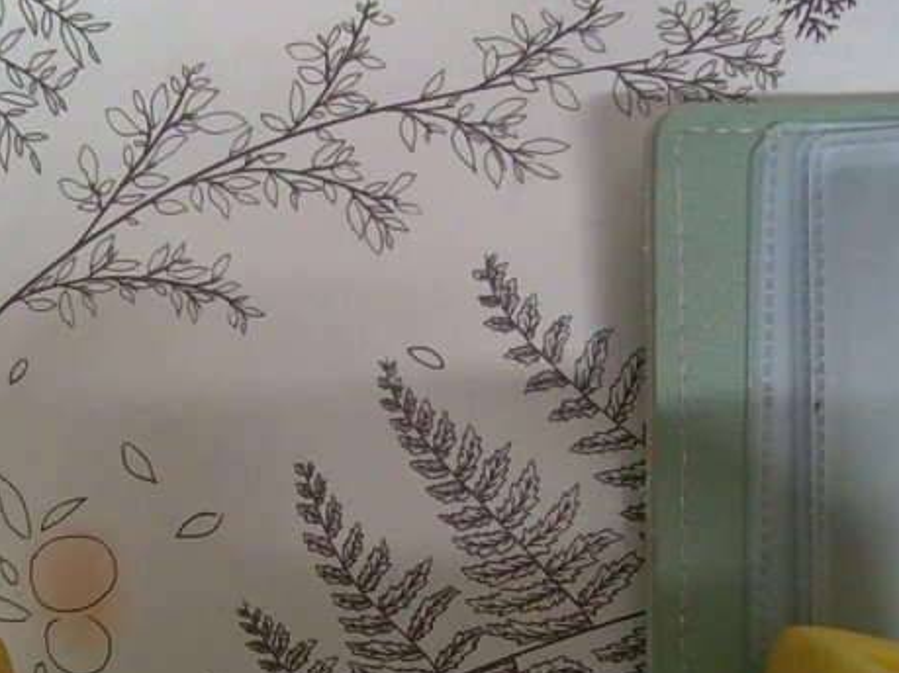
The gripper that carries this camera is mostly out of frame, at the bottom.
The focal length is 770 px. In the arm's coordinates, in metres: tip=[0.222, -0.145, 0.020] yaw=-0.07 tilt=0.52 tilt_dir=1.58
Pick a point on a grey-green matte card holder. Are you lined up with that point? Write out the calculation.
Grey-green matte card holder: pixel (825, 427)
Spot straight below the gripper: (394, 646)
Gap right in the picture ≈ 0.055 m
Gap up in the picture ≈ 0.029 m
Picture right, in the arm's axes = (cos(yaw), sin(yaw)) = (cos(-0.07), sin(-0.07)) = (0.998, -0.070)
Picture up, in the arm's axes = (-sin(yaw), cos(yaw)) = (0.070, 0.998)
Move = gap right × picture right + gap up × picture up = 0.055 × (0.998, -0.070) + 0.029 × (0.070, 0.998) = (0.057, 0.025) m
Goal = tip + move = (0.222, -0.145) + (0.057, 0.025) = (0.279, -0.120) m
Length of the move = √(0.057² + 0.025²) = 0.062 m
Lined up (within 0.02 m)? 0.062 ≥ 0.02, so no
